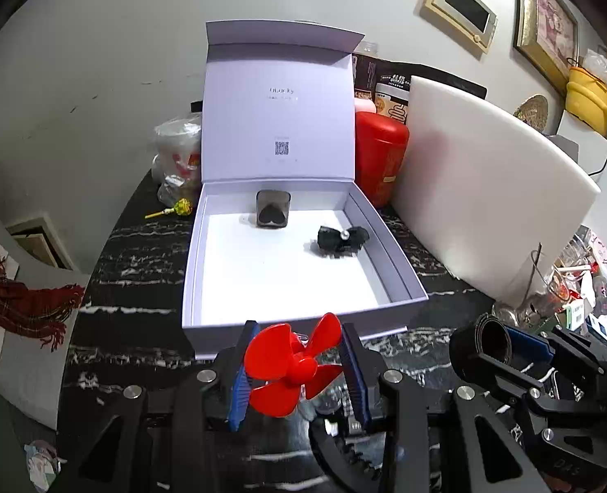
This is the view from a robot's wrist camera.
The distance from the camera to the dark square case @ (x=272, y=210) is 332mm.
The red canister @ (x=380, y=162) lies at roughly 365mm from the camera.
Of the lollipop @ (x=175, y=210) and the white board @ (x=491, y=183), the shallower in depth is the white board.
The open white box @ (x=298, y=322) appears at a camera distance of 192mm.
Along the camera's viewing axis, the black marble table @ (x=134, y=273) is 265mm out.
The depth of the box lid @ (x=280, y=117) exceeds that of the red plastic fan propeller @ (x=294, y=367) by 234mm.
